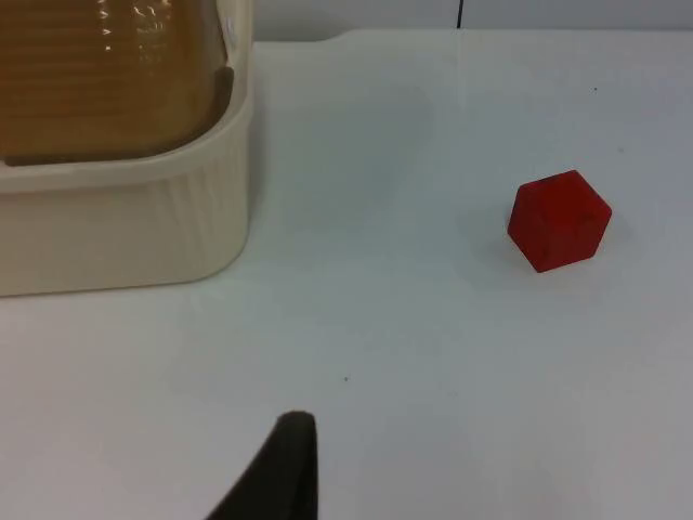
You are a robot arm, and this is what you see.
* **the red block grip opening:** 7.8cm.
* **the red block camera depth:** 47.6cm.
